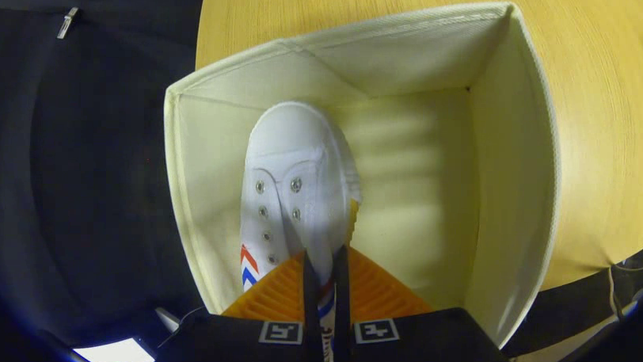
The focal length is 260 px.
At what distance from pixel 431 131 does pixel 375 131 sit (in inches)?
2.28

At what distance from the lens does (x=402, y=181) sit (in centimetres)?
26.2

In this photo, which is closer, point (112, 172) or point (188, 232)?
point (188, 232)

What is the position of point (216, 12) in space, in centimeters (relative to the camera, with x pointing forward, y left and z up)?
(33.9, 19.2, 33.3)

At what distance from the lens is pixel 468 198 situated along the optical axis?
0.234m

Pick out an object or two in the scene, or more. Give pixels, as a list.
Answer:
- open cream storage box (511, 171)
- white shoe (294, 187)

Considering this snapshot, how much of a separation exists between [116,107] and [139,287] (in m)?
0.621

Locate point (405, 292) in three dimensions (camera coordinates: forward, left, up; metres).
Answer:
(0.097, -0.034, -0.055)

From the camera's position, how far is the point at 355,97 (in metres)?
0.233

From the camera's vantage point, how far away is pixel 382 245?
0.286 metres

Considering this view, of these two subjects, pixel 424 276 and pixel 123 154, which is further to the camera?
pixel 123 154

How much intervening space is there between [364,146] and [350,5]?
0.205 meters

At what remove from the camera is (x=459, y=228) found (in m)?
0.244

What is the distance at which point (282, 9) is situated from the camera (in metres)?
0.284

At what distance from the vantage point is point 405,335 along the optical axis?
0.064 meters

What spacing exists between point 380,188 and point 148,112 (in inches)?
28.34

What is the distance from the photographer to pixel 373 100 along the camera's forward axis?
0.828 feet

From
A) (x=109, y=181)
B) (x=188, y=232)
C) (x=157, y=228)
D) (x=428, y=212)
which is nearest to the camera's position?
(x=188, y=232)
